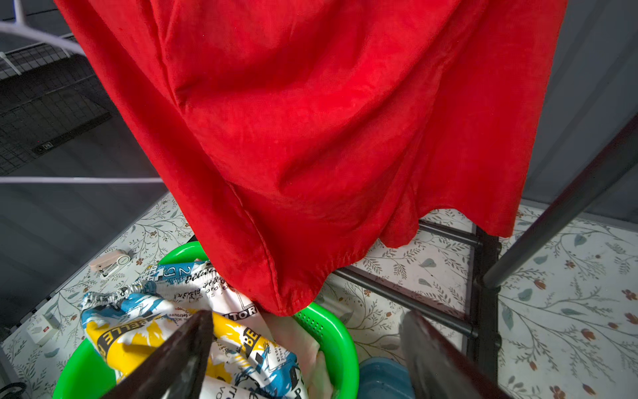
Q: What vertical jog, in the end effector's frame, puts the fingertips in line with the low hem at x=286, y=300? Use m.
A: 0.168 metres down.
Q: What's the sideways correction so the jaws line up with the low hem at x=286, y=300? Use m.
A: 0.033 metres left.
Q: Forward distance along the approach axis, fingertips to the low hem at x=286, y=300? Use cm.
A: 15.2 centimetres.
